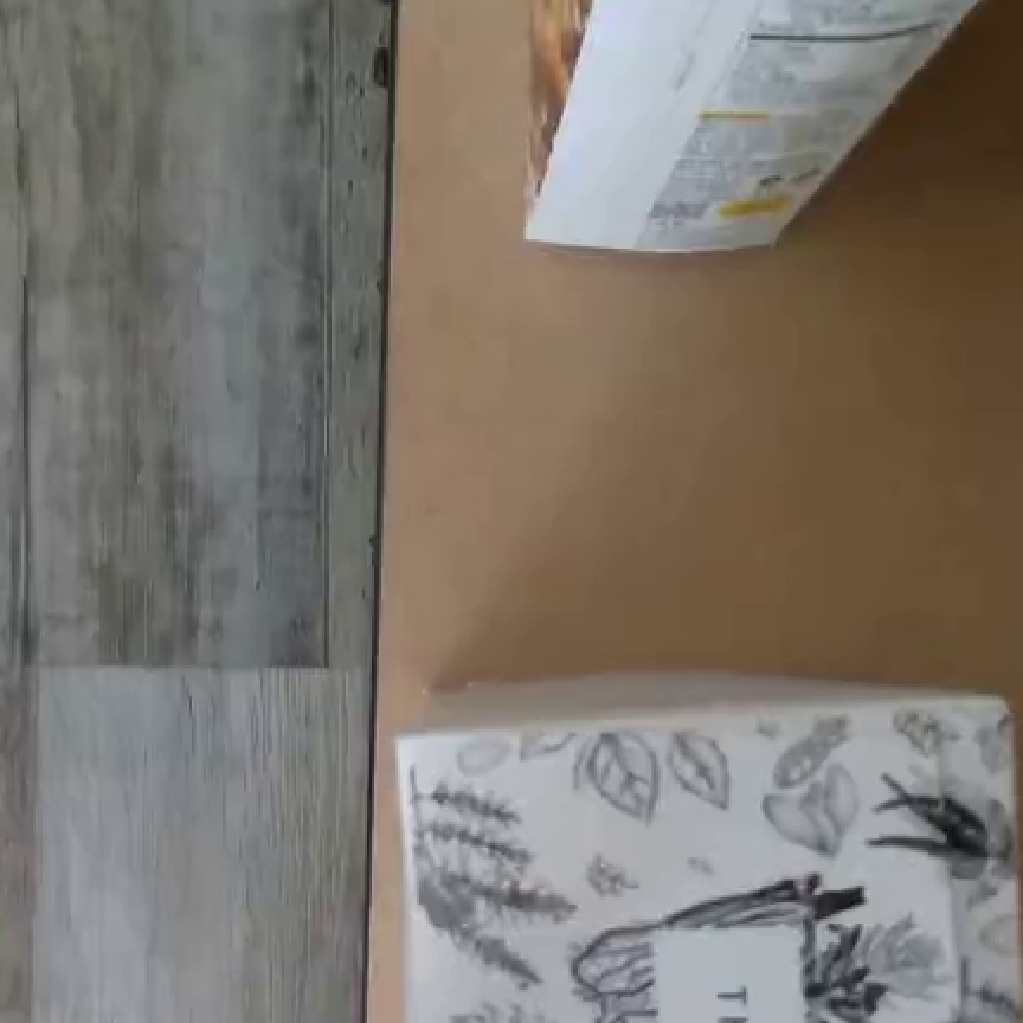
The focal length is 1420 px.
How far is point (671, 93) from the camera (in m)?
0.24
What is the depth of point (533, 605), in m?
0.33
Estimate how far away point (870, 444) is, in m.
0.33
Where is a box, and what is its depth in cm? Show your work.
Location: (706, 898)
Edge pixels: (410, 905), (1017, 905)
Size in pixels = 1017 - 410 = 607 px
Real size ≈ 6.2 cm
Depth = focal length · real size / size in pixels = 1420 · 6.2 / 607 = 14.5 cm
